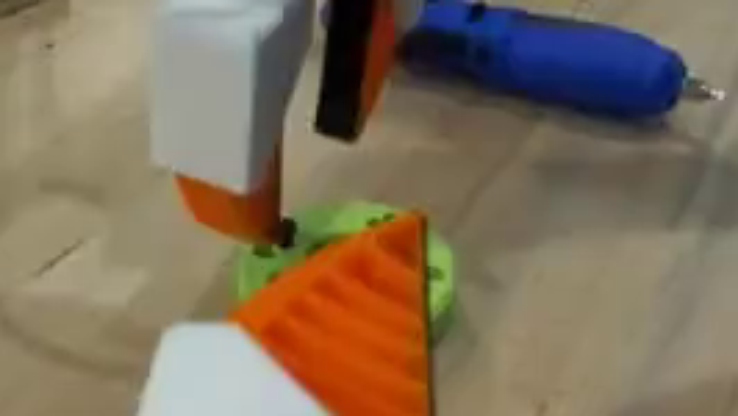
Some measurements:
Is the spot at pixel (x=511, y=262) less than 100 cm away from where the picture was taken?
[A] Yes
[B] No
A
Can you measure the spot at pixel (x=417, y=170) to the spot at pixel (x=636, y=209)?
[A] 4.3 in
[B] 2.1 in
A
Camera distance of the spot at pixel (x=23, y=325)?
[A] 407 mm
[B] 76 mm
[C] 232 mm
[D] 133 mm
A
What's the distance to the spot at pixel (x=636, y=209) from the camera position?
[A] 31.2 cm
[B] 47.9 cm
B
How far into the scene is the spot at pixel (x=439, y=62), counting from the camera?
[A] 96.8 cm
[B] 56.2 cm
B
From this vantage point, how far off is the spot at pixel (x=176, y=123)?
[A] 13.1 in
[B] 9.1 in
A
